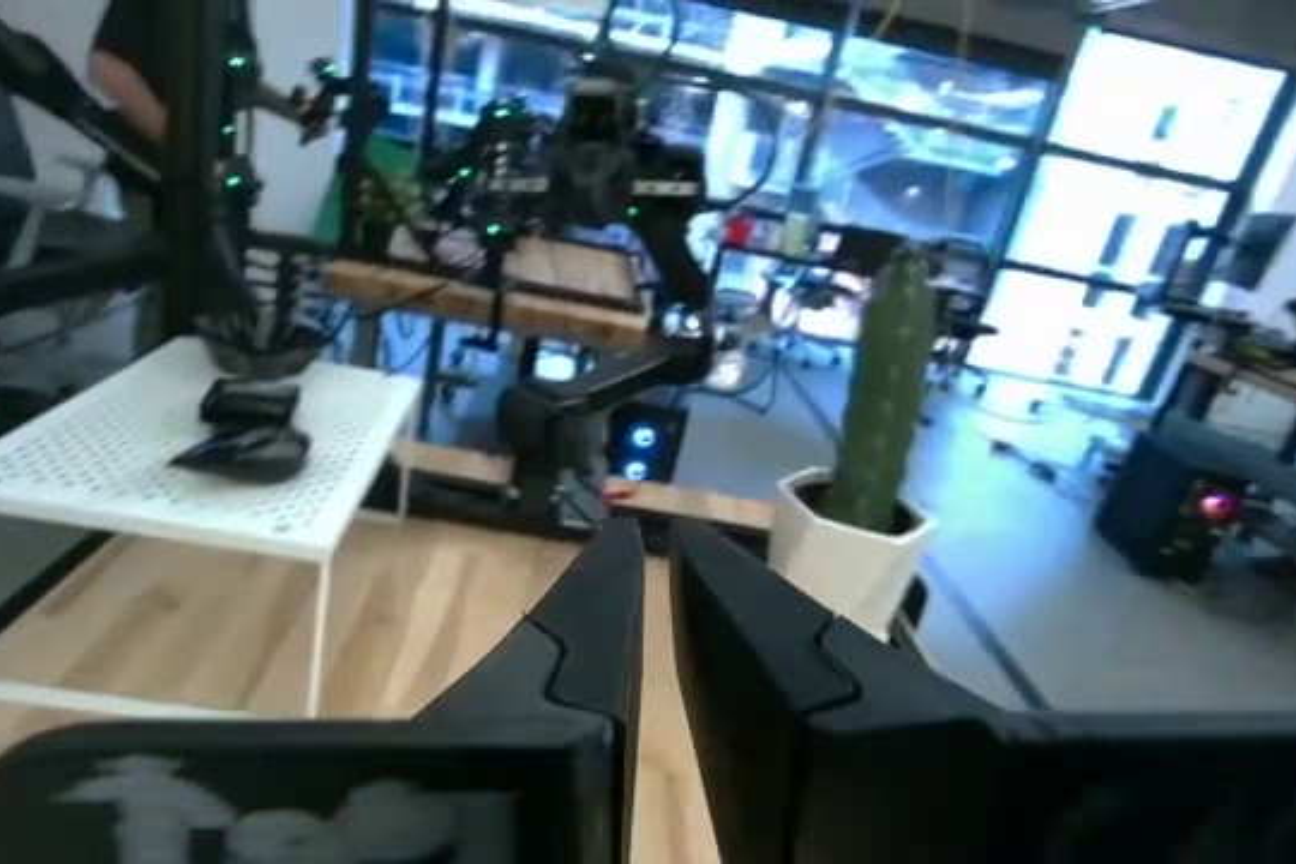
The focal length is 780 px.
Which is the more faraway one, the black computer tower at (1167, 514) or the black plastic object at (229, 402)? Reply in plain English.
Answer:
It's the black computer tower.
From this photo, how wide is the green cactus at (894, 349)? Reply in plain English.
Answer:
I'd say 6.2 cm.
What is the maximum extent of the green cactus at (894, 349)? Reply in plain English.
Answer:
Approximately 24.3 cm.
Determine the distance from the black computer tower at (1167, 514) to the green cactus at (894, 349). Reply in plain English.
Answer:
About 315.4 cm, straight-line.
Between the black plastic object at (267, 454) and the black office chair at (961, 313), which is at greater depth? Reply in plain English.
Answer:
Farther: the black office chair
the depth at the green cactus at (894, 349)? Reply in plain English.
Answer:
65.7 cm from the camera.
